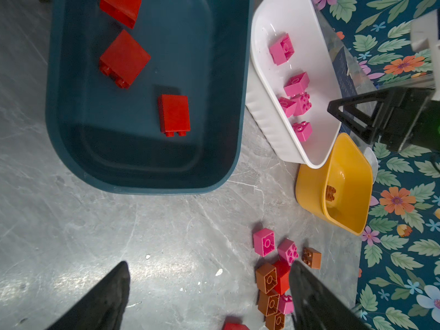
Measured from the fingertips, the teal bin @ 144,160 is 15 cm away.
